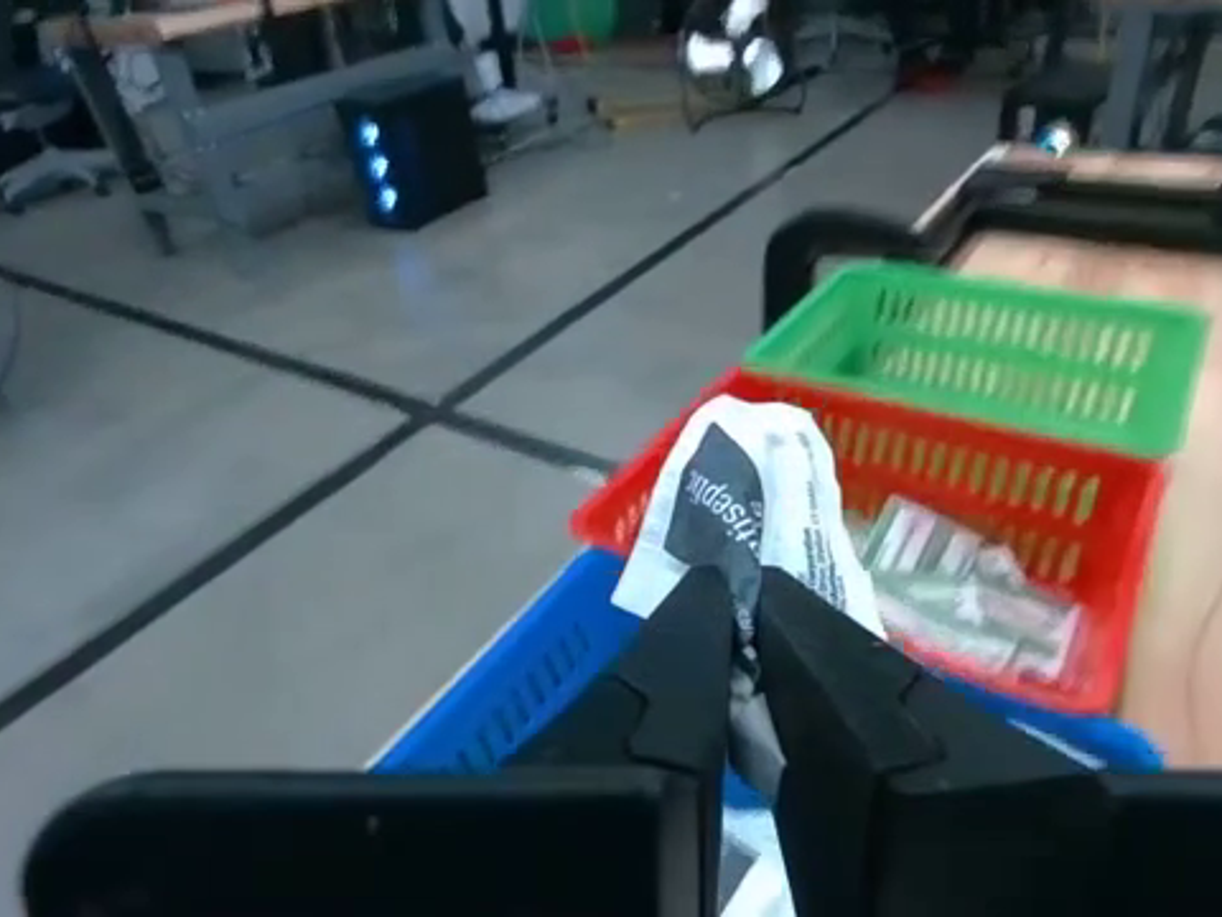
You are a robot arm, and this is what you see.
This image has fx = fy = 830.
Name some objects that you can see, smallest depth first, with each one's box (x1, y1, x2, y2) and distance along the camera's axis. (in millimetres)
1. blue plastic basket: [369, 550, 1161, 772]; 235 mm
2. red plastic basket: [570, 369, 1163, 713]; 271 mm
3. green plastic basket: [746, 262, 1207, 458]; 349 mm
4. gray metal desk: [41, 0, 466, 255]; 2869 mm

